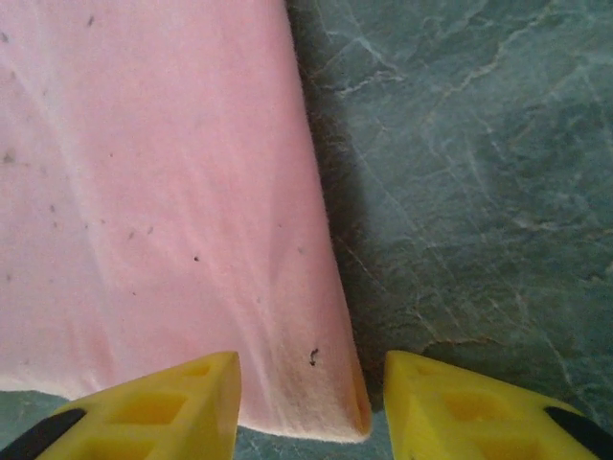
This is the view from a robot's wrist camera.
the pink cloth at pixel <165, 235> offset left or right of the jaws (cm; use signs: + is right) = -4.7
remaining stroke from the fingertips to the pink cloth at pixel <165, 235> (cm) = 3.9
vertical error from the gripper axis to the pink cloth at pixel <165, 235>, wrist view (cm; use signs: + is down) = -1.7
